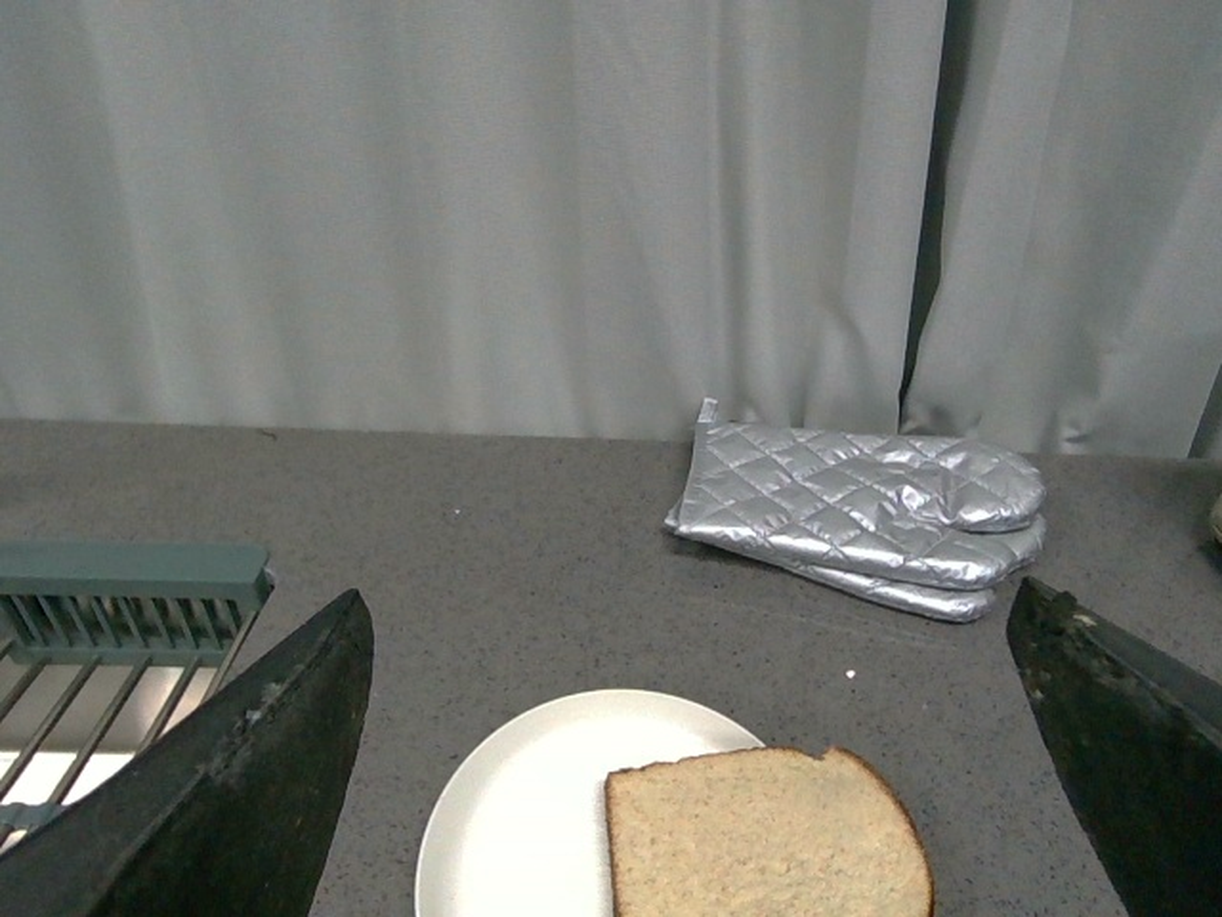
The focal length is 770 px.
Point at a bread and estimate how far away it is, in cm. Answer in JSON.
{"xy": [757, 831], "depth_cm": 34.4}
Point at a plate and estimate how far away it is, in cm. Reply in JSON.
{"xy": [516, 835], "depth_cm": 36.4}
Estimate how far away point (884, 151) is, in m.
0.51
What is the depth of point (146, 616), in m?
0.48
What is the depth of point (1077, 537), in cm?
57.0
